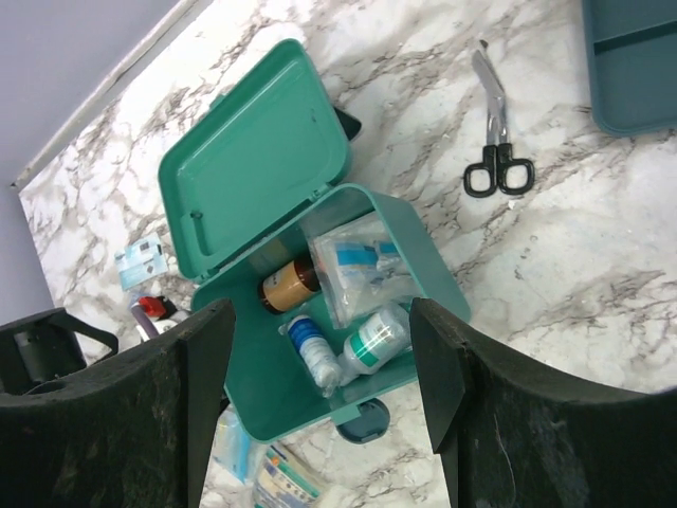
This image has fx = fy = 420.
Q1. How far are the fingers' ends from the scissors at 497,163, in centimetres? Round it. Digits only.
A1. 30

